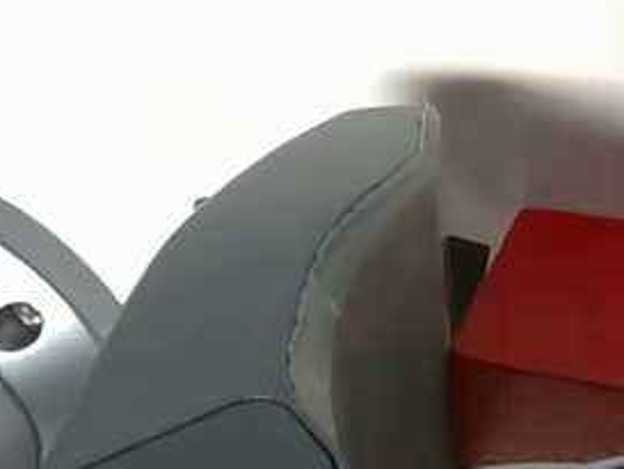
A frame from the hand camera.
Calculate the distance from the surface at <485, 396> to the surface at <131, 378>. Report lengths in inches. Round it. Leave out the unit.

2

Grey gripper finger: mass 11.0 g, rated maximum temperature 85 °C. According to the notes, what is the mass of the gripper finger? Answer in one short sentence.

The gripper finger has a mass of 11.0 g.

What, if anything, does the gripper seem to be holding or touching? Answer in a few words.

Possibly a red block beside its finger

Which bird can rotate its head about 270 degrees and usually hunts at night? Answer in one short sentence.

The bird is the owl.

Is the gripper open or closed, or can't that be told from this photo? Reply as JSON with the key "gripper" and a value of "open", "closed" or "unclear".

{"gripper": "unclear"}

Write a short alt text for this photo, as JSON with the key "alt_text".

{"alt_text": "Close-up of a grey gripper finger next to a red block, against a bright white background"}

